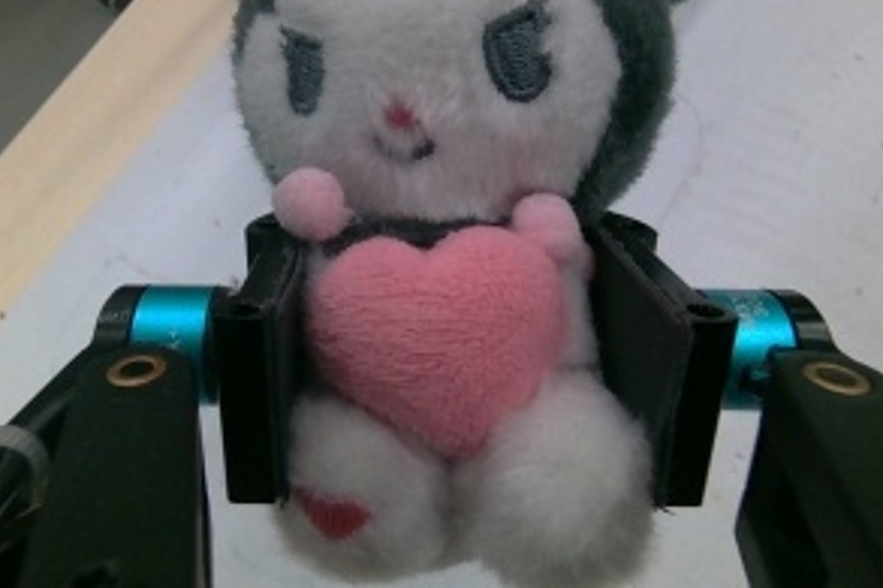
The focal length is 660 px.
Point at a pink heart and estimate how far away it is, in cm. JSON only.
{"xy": [438, 321], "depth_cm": 7.0}
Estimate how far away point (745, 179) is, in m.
0.290
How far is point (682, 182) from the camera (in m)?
0.294
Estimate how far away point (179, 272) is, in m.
0.319
